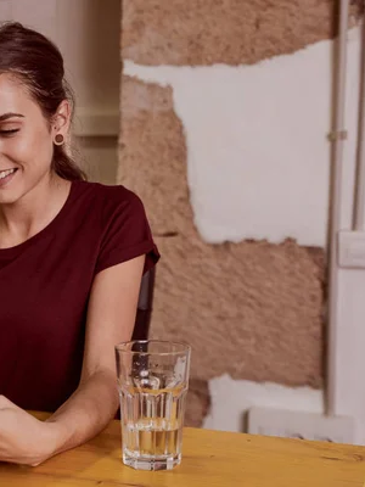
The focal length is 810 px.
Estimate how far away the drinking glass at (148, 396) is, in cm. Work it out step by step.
Endpoints: (153, 339), (153, 470)
Real span ≈ 15.7 cm
Span in pixels = 470 − 339 = 131 px
Distance from the camera = focal length × real span / span in pixels = 810 × 15.7 / 131 = 97.1 cm
